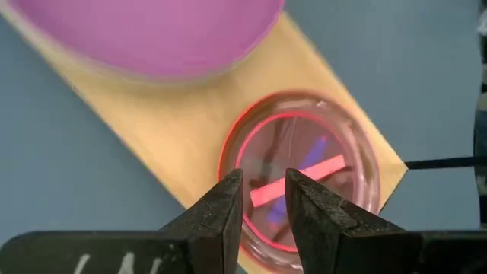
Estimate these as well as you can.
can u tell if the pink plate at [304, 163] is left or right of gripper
Right.
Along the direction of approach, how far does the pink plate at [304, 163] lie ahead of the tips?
4.0 in.
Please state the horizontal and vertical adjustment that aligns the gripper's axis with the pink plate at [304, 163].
1.7 in right and 1.5 in down.
